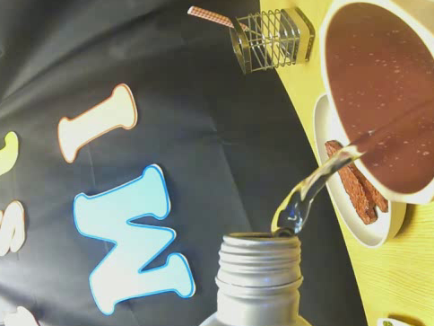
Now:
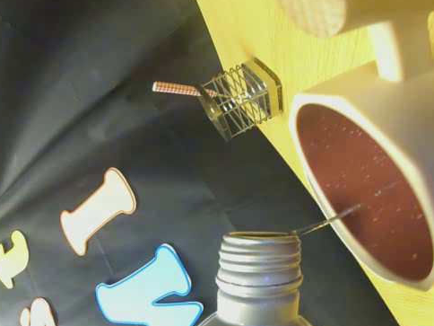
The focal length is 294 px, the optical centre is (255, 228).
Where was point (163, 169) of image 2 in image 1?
[173, 93]
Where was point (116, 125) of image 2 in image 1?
[139, 47]
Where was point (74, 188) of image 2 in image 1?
[80, 97]
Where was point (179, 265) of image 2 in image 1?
[163, 187]
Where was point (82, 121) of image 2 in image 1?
[107, 37]
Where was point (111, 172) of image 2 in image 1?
[121, 88]
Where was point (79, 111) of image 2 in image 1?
[107, 27]
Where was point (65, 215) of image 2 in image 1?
[63, 122]
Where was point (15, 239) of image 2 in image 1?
[8, 140]
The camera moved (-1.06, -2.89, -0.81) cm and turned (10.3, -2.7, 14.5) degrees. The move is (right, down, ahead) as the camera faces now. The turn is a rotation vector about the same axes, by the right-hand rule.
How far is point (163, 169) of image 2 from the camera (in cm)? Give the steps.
Match in image 1: (173, 93)
Lens distortion: too large to triangulate
Depth by eye ≈ 70.5 cm
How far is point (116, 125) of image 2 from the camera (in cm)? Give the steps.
Match in image 1: (139, 47)
Lens distortion: too large to triangulate
Depth by eye ≈ 76.5 cm
